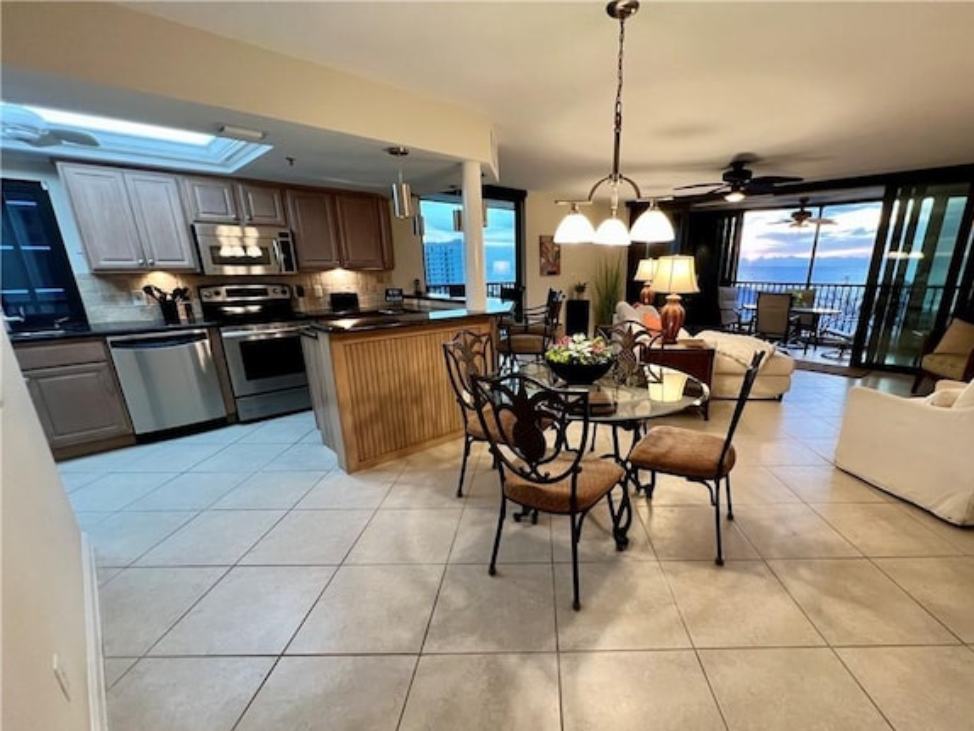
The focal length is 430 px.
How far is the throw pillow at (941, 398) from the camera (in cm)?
247.9
